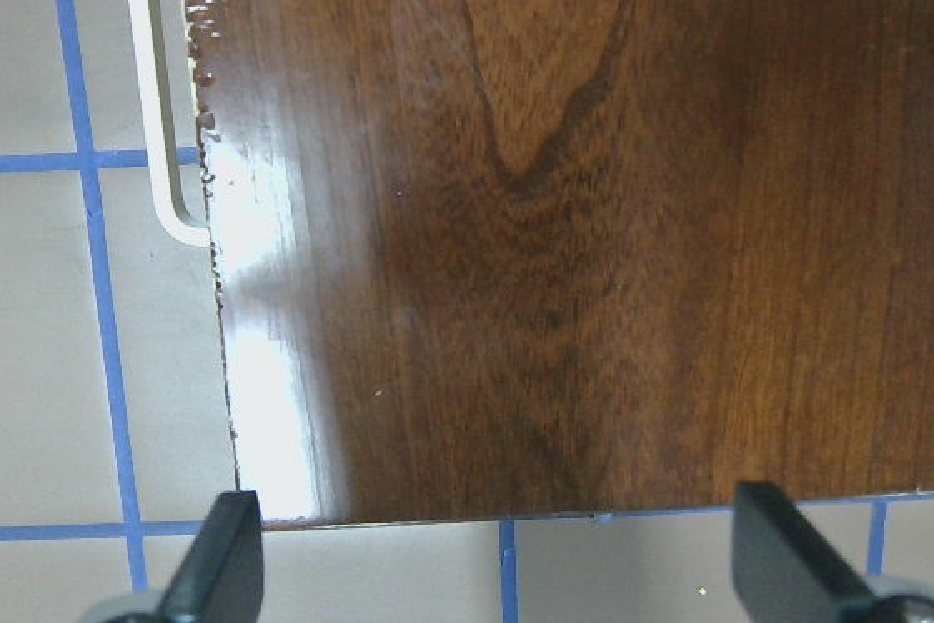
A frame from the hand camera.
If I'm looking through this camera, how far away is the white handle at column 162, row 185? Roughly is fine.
About 12 in.

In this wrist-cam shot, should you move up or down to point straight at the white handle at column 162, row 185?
Up.

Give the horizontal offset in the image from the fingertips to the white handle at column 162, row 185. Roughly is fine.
5 in to the left.

